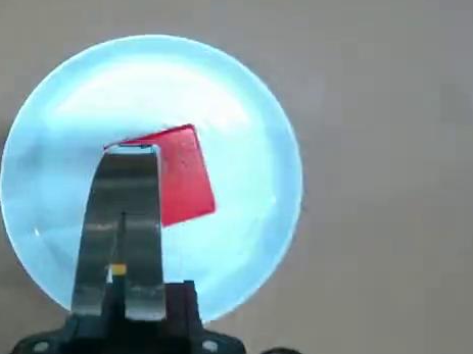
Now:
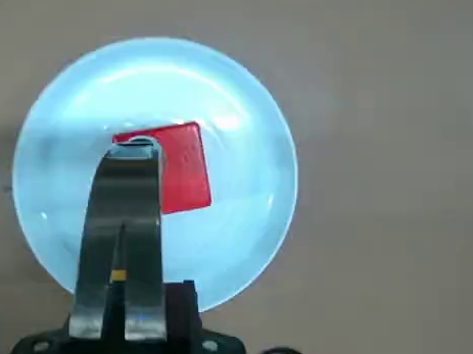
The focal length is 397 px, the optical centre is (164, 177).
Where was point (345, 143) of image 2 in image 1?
[349, 139]
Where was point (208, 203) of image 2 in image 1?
[211, 210]
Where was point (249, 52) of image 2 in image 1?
[246, 48]
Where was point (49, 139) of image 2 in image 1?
[37, 147]
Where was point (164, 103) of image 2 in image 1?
[159, 104]
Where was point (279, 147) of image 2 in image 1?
[281, 146]
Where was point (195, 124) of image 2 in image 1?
[191, 127]
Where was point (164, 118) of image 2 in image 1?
[159, 121]
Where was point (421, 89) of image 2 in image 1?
[424, 81]
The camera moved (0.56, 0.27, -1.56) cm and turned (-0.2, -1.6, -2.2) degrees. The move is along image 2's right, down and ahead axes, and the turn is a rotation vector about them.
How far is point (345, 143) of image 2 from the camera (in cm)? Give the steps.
In image 1: (349, 139)
Lens distortion: small
With the camera's turn undone = (349, 139) rotated by (0.2, 1.6, 2.2) degrees = (364, 145)
Parallax in x = 364 - 345 = 19 px
Pixels from centre = 364 - 164 = 200 px
Depth = (focal length * move right - pixels from centre * move ahead) / parallax = (397 * 0.56 - 200 * (-1.56)) / 19 = (222.32 - (-312)) / 19 = 534.32 / 19 = 28.1 cm
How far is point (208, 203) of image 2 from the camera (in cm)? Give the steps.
In image 1: (211, 210)
Lens distortion: small
With the camera's turn undone = (211, 210) rotated by (0.2, 1.6, 2.2) degrees = (221, 211)
Parallax in x = 221 - 208 = 13 px
Pixels from centre = 221 - 164 = 57 px
Depth = (focal length * move right - pixels from centre * move ahead) / parallax = (397 * 0.56 - 57 * (-1.56)) / 13 = (222.32 - (-88.92)) / 13 = 311.24 / 13 = 23.9 cm
